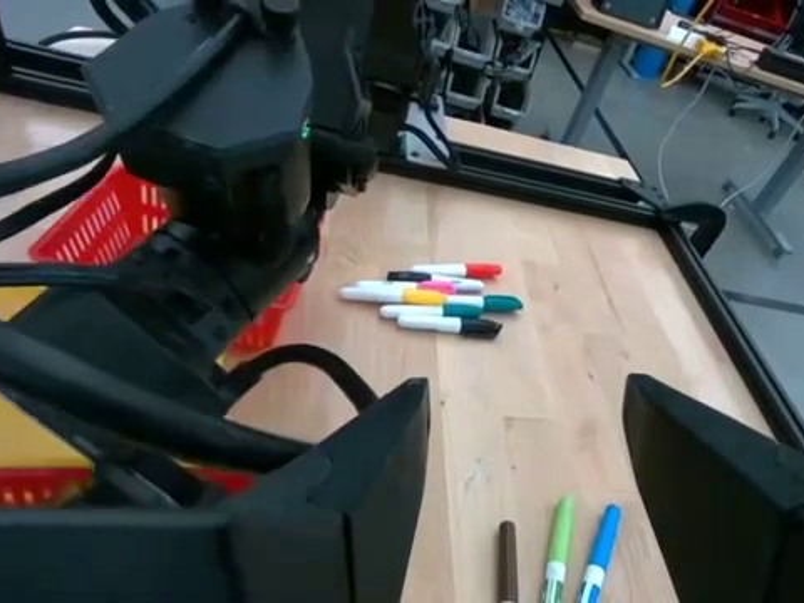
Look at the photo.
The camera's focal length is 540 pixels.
| end effector lateral offset to the blue marker @ column 610, row 520 | 79 mm right |
| viewer distance to the blue marker @ column 610, row 520 | 350 mm |
